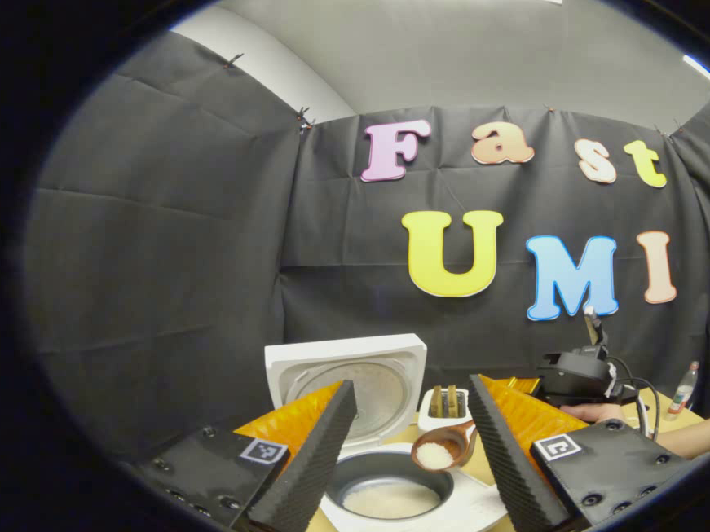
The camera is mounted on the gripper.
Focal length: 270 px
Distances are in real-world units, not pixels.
How far is pixel <428, 398> from pixel <288, 302>? Tell me briefly.
About 67.6 centimetres apart.
What depth does the camera see pixel <277, 229> at? Answer in a sentence.
I'd say 104.7 centimetres.
Estimate depth: pixel <429, 220>. Tell me briefly.
Roughly 89.5 centimetres from the viewpoint.
Is pixel <596, 246> or pixel <288, 302> the nearer one? Tell me briefly.
Closer: pixel <596, 246>
What is the distance between the camera and pixel <428, 398>? Tell me briefly.
Roughly 59.6 centimetres from the viewpoint.
Find the depth of pixel <612, 238>. Answer in a sentence.
It's 56.5 centimetres away.
